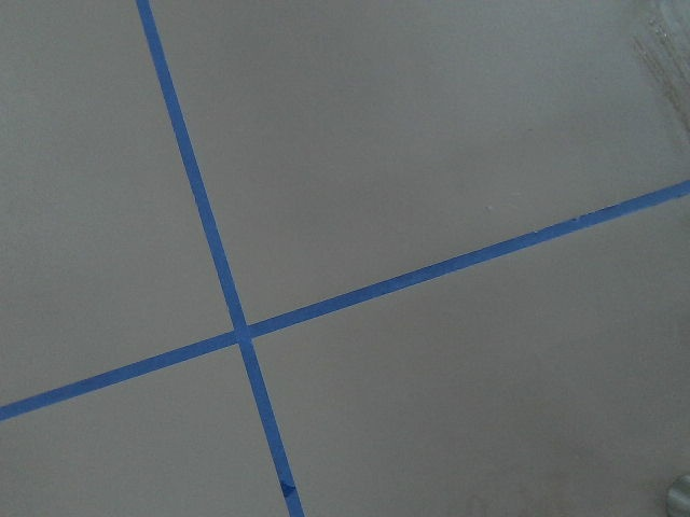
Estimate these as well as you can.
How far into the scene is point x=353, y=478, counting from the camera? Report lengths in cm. approximately 36.5 cm
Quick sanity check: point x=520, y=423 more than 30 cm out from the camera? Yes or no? yes
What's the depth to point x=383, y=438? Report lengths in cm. approximately 36.8 cm
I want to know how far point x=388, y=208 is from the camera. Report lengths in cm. approximately 38.7 cm
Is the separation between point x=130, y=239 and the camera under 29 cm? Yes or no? no
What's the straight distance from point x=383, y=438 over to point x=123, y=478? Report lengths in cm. approximately 19.1 cm
